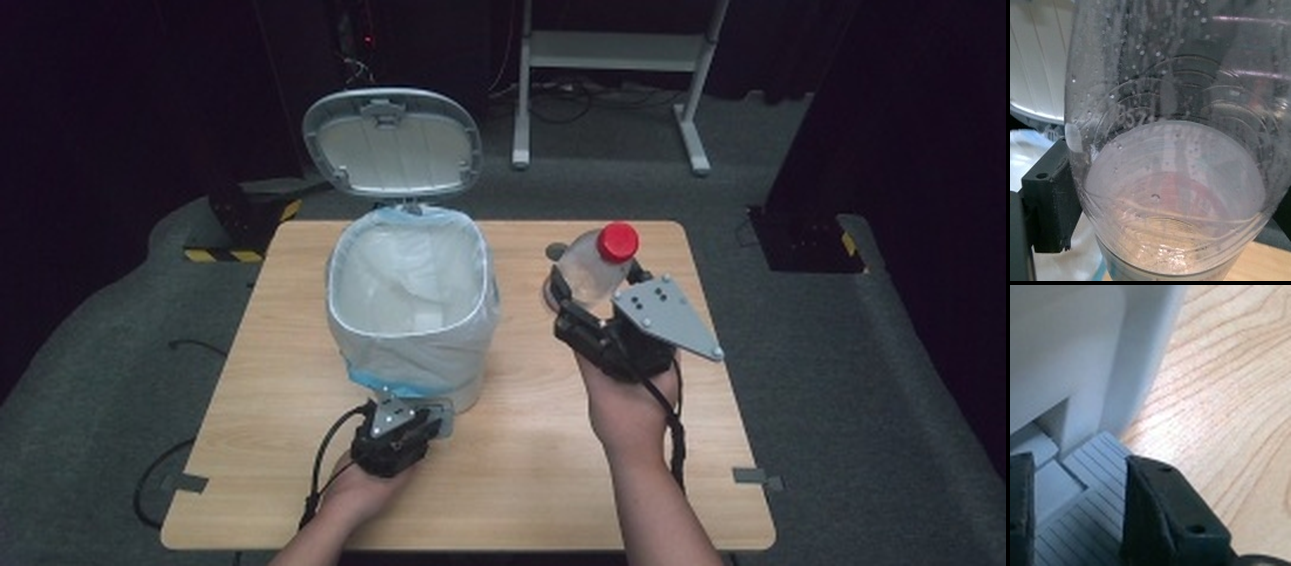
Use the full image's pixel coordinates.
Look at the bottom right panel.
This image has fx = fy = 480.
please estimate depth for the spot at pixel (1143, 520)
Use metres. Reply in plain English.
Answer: The distance from the camera to the spot at pixel (1143, 520) is 0.087 metres.
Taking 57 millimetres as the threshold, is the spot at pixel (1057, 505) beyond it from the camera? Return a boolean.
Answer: true
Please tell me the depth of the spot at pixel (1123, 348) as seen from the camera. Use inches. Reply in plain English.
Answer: The spot at pixel (1123, 348) has a depth from the camera of 3.6 inches.
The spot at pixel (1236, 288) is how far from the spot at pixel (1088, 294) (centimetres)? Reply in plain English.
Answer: The distance from the spot at pixel (1088, 294) to the spot at pixel (1236, 288) is 15.0 centimetres.
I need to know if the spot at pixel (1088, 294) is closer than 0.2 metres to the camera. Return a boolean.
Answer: true
